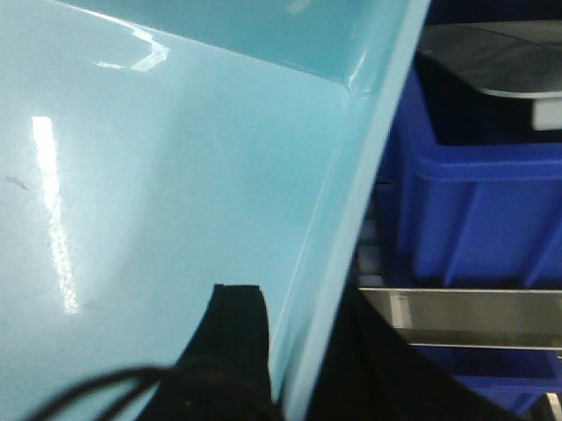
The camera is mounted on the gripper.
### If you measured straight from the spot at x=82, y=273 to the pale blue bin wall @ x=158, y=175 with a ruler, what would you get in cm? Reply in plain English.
approx 5.1 cm

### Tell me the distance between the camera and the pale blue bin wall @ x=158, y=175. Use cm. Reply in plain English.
Estimated at 19.4 cm.

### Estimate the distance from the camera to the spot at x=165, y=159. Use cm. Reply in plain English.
I'd say 19.5 cm.

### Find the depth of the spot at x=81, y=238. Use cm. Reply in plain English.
Looks like 18.8 cm.

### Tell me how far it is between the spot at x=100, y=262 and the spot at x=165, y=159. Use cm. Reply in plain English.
Approximately 5.2 cm.

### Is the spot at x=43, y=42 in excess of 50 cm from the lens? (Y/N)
N

